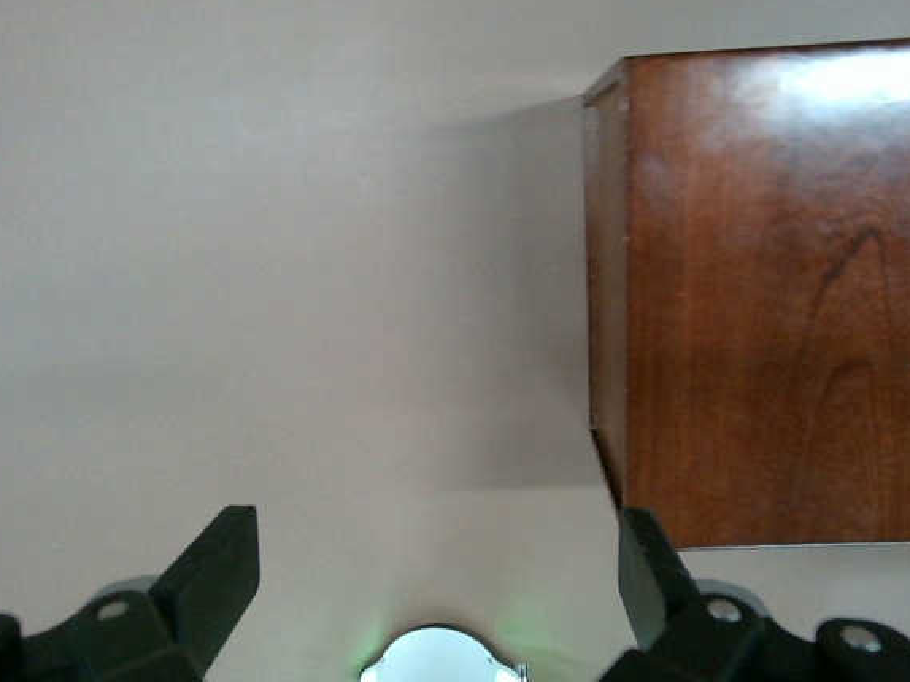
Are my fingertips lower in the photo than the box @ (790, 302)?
Yes.
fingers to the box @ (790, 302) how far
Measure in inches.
The separation between the fingertips and the box measures 13.2 in.
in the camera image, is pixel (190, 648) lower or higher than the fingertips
In the camera image, pixel (190, 648) appears lower than the fingertips.
